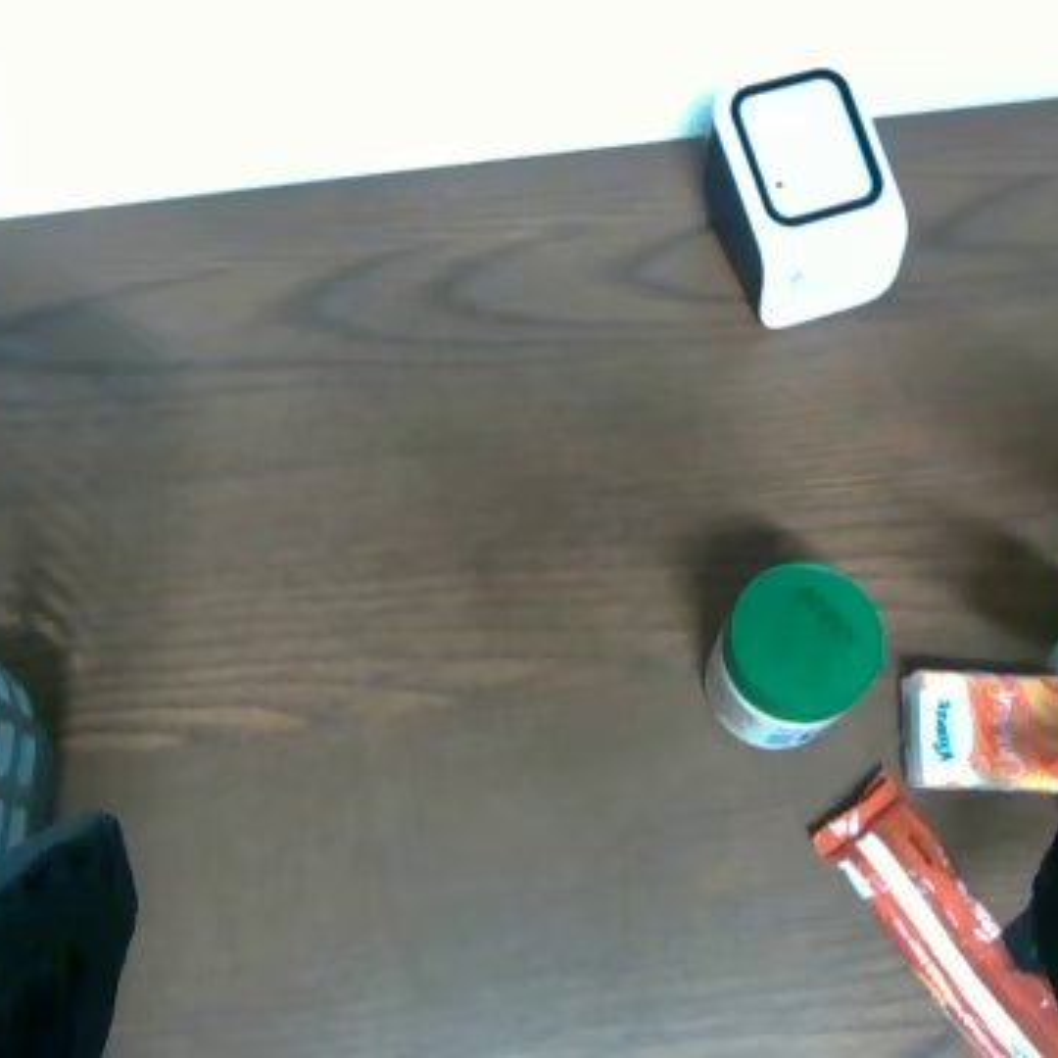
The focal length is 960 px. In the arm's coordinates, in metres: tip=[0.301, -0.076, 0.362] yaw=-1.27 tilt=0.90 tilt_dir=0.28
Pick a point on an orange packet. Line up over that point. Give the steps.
Orange packet: at (985, 718)
Spot straight below the gripper: (553, 956)
Offset right in the picture ~ 0.201 m
Offset up in the picture ~ 0.102 m
Picture right, in the arm's axes = (cos(yaw), sin(yaw)) = (cos(-1.27), sin(-1.27)) = (0.296, -0.955)
Picture up, in the arm's axes = (-sin(yaw), cos(yaw)) = (0.955, 0.296)
Move = offset right * picture right + offset up * picture up = 0.201 * (0.296, -0.955) + 0.102 * (0.955, 0.296) = (0.157, -0.162) m
New position = tip + move = (0.301, -0.076) + (0.157, -0.162) = (0.458, -0.238) m
Distance to move = sqrt(0.157**2 + (-0.162)**2) = 0.226 m
Lined up before the move (within 0.02 m)? 0.226 >= 0.02, so no
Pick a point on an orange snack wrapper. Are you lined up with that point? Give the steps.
Orange snack wrapper: at (874, 839)
Spot straight below the gripper: (553, 956)
Offset right in the picture ~ 0.151 m
Offset up in the picture ~ 0.052 m
Picture right, in the arm's axes = (cos(yaw), sin(yaw)) = (cos(-1.27), sin(-1.27)) = (0.296, -0.955)
Picture up, in the arm's axes = (-sin(yaw), cos(yaw)) = (0.955, 0.296)
Move = offset right * picture right + offset up * picture up = 0.151 * (0.296, -0.955) + 0.052 * (0.955, 0.296) = (0.094, -0.129) m
New position = tip + move = (0.301, -0.076) + (0.094, -0.129) = (0.395, -0.205) m
Distance to move = sqrt(0.094**2 + (-0.129)**2) = 0.160 m
Lined up (within 0.02 m)? 0.160 >= 0.02, so no
